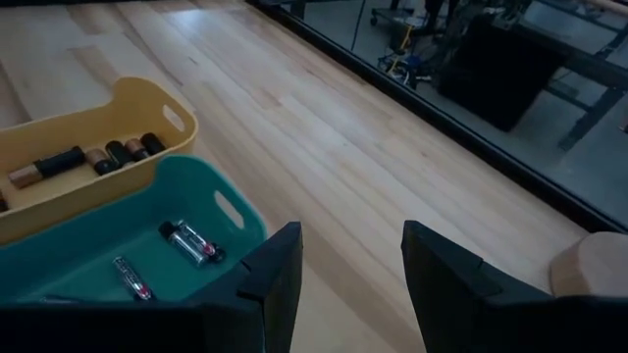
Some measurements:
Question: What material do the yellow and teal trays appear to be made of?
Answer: The trays appear to be made of plastic.

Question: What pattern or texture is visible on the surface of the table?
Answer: Wood grain in plank-like strips

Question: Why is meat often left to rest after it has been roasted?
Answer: Resting allows the juices to redistribute, so that the meat stays moist when it is carved.

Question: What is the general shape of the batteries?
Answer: Cylindrical

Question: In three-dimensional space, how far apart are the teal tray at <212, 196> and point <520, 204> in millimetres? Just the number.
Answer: 327

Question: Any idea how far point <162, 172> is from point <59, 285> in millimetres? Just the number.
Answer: 92

